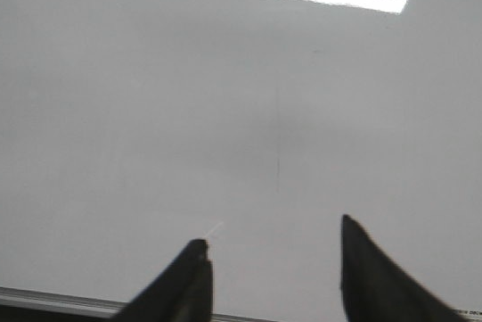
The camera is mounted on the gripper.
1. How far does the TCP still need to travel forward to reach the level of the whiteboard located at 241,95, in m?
0.240 m in the pointing direction.
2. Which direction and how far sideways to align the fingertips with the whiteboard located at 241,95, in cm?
Best guess: 2.8 cm left.
